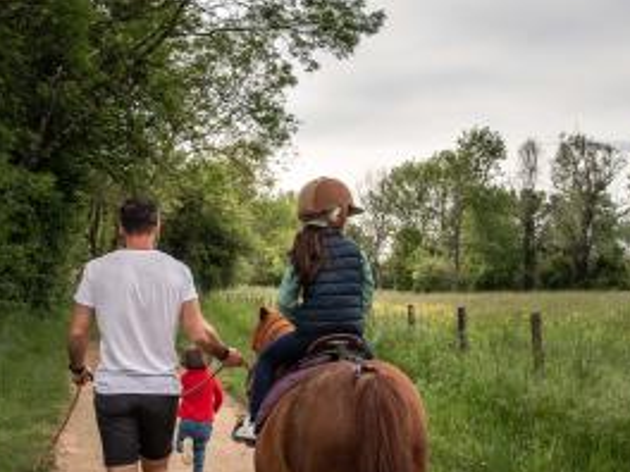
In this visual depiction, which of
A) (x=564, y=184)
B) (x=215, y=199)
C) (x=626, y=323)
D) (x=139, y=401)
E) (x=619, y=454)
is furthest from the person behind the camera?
(x=564, y=184)

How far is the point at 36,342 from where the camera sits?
18920mm

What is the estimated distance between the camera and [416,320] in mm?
21918

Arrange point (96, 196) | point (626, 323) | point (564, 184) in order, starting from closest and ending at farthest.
1. point (626, 323)
2. point (96, 196)
3. point (564, 184)

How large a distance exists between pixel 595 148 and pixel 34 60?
167 feet

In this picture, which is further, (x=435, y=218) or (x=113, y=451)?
(x=435, y=218)

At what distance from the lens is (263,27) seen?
24529mm

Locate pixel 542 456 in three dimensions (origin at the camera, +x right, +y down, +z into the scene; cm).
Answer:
(220, 214, 851)

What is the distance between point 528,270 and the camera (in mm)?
66991

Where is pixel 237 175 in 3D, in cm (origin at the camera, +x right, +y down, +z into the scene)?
(-288, -231, 3542)

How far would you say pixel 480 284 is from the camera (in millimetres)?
69329

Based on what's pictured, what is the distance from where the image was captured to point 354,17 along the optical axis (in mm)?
24353

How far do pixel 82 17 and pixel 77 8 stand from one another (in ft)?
1.04

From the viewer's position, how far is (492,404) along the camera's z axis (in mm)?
10898

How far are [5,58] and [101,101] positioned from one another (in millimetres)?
5315

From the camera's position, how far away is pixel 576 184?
6515 cm

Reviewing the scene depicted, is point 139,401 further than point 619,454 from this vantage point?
No

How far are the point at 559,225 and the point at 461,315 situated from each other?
169ft

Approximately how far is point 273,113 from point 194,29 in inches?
129

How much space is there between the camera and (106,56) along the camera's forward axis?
23.0m

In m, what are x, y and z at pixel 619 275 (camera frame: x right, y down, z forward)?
(21.92, 2.82, 63.20)

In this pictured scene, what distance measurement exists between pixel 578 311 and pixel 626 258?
40598 millimetres

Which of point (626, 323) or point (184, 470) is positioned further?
point (626, 323)
